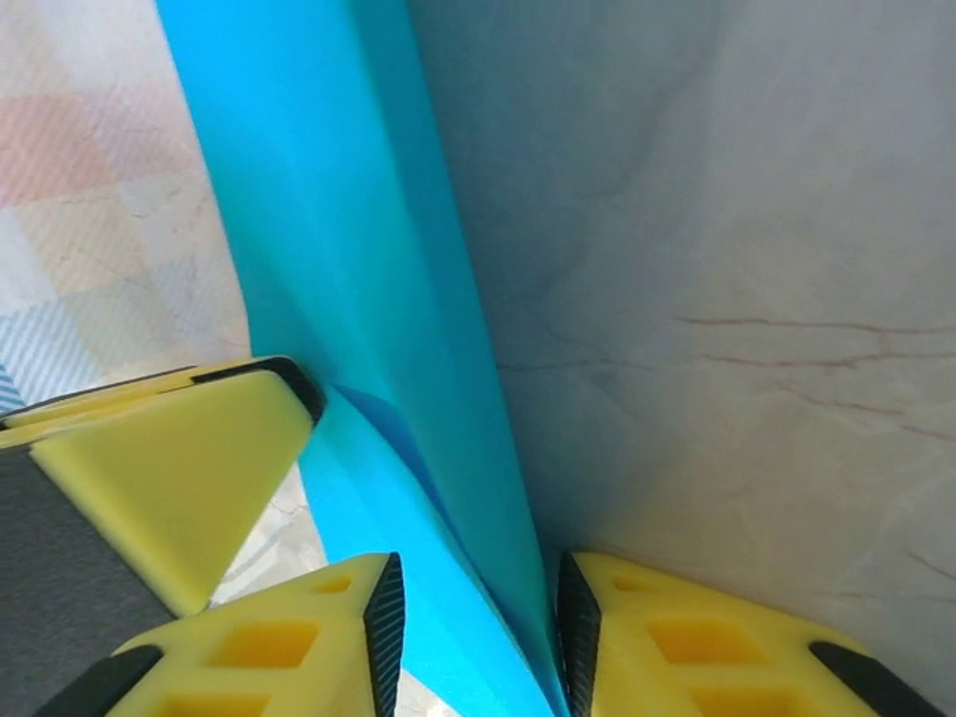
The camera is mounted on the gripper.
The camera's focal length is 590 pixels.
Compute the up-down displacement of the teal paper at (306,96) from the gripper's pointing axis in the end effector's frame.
Up 70 millimetres
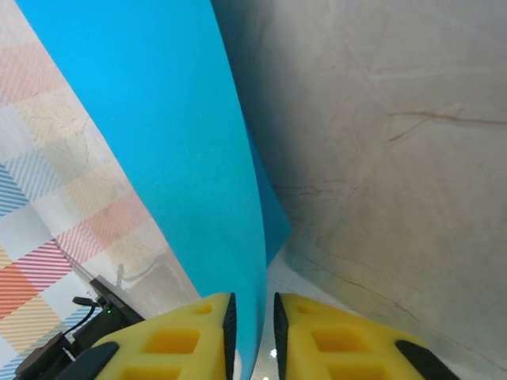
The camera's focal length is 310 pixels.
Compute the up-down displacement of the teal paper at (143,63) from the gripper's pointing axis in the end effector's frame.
Up 66 millimetres
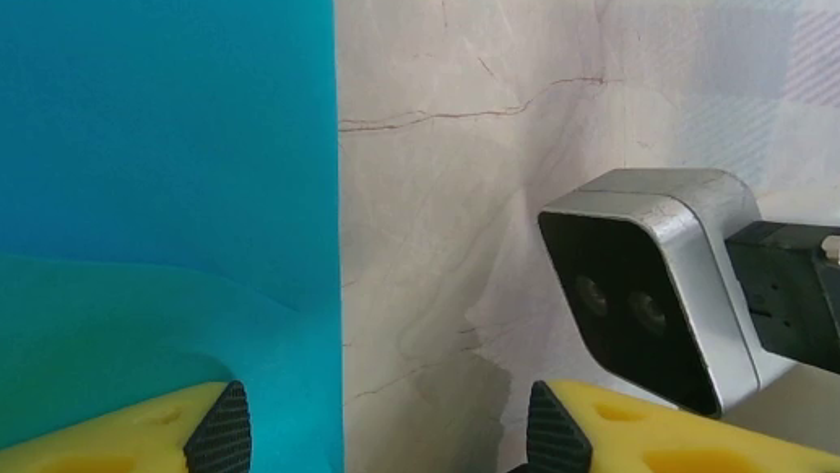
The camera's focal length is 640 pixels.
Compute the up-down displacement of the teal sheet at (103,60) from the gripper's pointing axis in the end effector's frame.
Up 52 millimetres
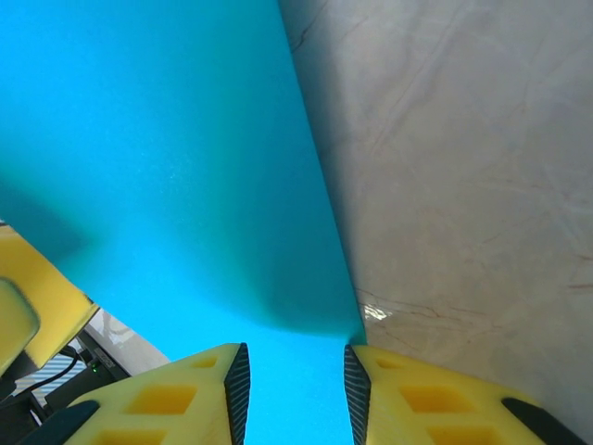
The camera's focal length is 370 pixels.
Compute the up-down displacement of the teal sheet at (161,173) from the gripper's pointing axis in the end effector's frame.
Up 44 millimetres
